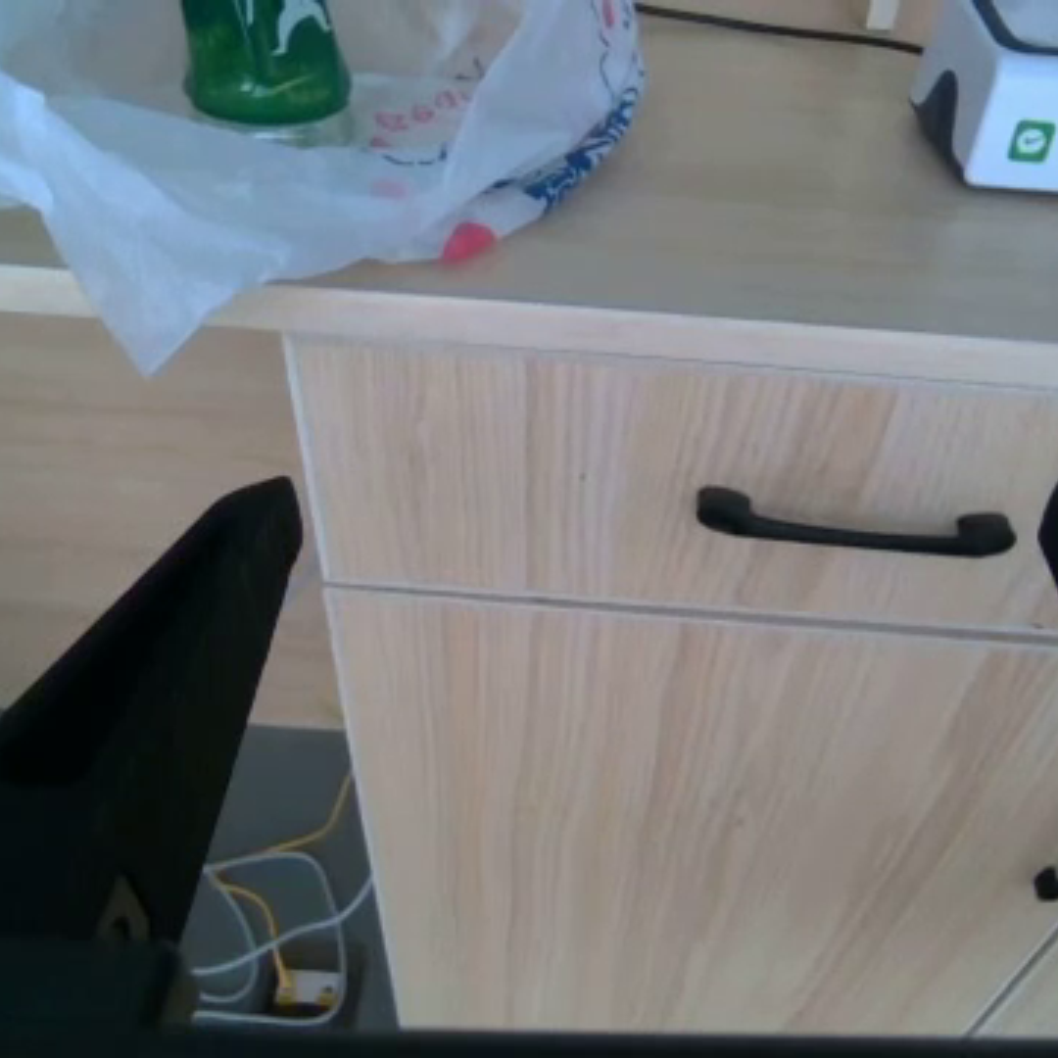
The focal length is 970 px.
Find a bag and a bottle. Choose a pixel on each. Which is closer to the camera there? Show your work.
Bag: at (30, 107), depth ≈ 26.1 cm
Bottle: at (265, 83), depth ≈ 38.0 cm
Comparison: 26.1 < 38.0
Answer: bag
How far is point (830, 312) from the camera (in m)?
0.342
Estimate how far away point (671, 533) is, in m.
0.401
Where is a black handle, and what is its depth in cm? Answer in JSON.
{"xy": [983, 533], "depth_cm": 38.6}
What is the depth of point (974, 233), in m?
0.402
